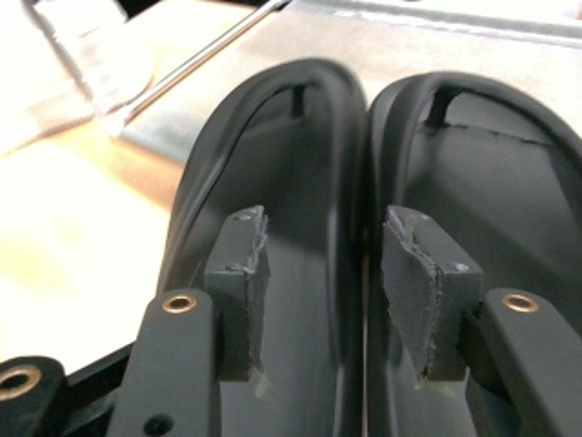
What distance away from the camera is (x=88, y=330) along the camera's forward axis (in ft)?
0.735

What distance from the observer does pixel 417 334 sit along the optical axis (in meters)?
0.079

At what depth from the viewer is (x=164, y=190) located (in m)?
0.286

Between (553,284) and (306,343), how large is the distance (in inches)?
3.90

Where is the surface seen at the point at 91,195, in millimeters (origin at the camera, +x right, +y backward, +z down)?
(-149, -297, -17)

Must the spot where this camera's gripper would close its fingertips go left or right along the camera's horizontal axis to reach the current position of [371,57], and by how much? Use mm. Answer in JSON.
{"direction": "right", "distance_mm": 60}

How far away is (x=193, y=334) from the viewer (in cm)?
6.2

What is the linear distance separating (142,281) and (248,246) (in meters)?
0.179

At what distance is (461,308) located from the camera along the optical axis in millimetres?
73

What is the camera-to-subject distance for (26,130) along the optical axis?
34.9 cm

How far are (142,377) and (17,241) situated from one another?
0.939ft

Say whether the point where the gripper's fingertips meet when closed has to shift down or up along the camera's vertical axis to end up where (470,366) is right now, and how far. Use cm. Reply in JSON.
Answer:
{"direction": "down", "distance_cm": 1.9}

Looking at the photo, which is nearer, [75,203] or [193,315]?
[193,315]

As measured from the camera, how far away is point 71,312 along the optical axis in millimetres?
234

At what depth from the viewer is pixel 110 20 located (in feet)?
1.080

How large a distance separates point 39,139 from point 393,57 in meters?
0.324

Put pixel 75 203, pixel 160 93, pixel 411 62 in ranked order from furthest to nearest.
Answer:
pixel 160 93 → pixel 411 62 → pixel 75 203

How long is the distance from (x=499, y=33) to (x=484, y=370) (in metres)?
0.350

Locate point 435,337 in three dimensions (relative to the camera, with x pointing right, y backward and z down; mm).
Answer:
(27, -73, 22)

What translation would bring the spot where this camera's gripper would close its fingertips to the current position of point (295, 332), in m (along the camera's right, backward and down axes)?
(-0.008, -0.048, 0.040)

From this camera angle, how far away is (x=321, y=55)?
1.166ft

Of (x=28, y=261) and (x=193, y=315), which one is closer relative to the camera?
(x=193, y=315)

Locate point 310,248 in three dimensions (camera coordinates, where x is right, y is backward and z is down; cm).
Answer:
(0.9, -17.6, 1.3)

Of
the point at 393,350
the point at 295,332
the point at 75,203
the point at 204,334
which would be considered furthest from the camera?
the point at 75,203

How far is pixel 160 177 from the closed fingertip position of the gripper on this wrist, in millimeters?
214

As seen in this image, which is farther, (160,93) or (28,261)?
(160,93)
